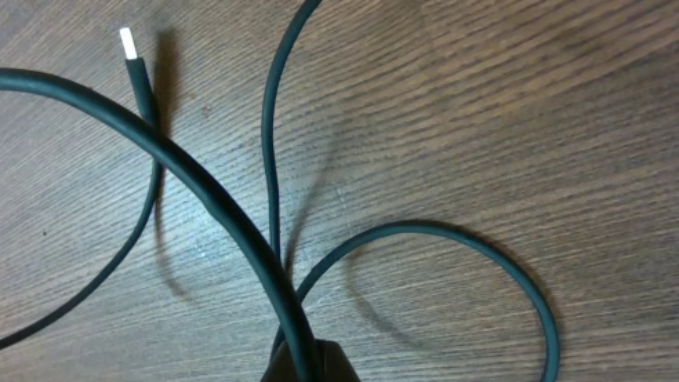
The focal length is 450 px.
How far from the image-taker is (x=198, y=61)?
0.19m

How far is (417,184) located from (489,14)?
59mm

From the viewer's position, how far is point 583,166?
5.40 inches

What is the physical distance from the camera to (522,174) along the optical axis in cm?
14.4

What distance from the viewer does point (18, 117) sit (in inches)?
9.84

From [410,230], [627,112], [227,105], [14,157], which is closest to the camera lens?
[627,112]

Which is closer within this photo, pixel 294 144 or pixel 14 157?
pixel 294 144

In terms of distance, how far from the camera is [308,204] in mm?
176

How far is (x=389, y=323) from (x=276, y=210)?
62mm

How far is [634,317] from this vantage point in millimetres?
134

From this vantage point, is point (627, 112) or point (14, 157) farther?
point (14, 157)

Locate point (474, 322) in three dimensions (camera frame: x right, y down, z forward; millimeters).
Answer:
(45, 44, 153)

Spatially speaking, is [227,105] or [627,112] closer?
[627,112]

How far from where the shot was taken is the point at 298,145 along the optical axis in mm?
175

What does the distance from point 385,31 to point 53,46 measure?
187 millimetres

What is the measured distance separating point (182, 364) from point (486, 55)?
18.7cm

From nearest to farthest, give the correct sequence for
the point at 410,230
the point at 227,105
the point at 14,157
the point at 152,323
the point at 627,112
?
the point at 627,112 → the point at 410,230 → the point at 227,105 → the point at 152,323 → the point at 14,157

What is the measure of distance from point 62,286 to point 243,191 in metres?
0.14

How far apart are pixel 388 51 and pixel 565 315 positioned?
103 millimetres

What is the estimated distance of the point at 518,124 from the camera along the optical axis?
143mm

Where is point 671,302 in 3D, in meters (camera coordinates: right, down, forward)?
(0.093, 0.032, 0.130)

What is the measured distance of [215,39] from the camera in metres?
0.19

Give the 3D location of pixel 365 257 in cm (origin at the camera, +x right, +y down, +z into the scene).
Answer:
(0.9, 2.5, 16.7)
